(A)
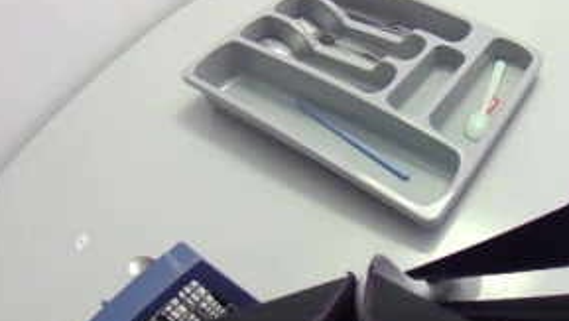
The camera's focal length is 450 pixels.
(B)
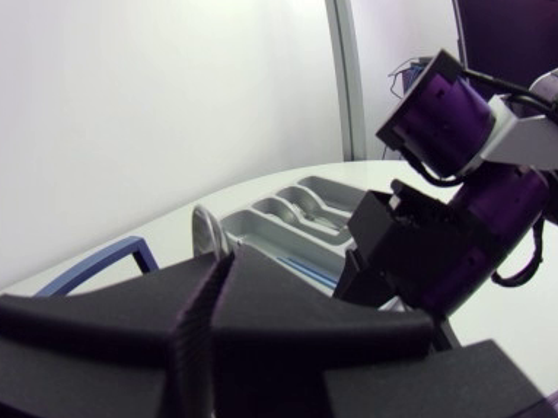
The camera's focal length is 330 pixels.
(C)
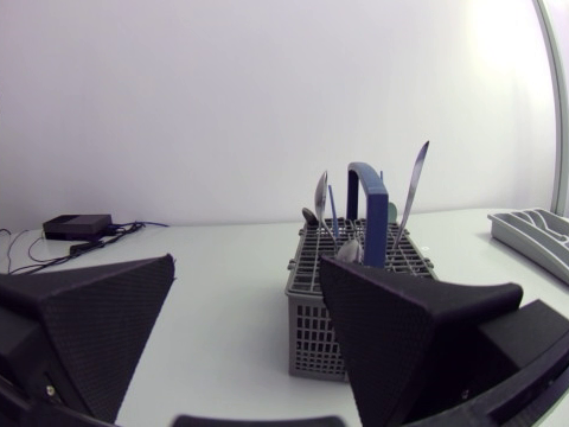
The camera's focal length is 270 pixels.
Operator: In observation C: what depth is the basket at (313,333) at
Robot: 9.4 inches
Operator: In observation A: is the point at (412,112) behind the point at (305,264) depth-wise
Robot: yes
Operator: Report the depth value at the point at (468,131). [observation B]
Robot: 6.2 inches
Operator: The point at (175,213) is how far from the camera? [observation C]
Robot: 31.5 inches
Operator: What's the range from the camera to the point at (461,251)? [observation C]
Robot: 20.6 inches
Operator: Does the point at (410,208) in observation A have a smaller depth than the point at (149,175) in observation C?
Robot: yes
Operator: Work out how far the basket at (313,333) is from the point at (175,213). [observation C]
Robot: 26.9 inches
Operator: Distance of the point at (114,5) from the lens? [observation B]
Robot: 22.7 inches
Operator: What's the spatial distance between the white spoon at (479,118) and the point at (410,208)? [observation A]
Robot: 6.3 inches
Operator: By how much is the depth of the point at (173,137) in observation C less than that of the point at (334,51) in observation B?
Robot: 4.8 inches
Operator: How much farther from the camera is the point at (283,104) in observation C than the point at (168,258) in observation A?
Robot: 21.0 inches
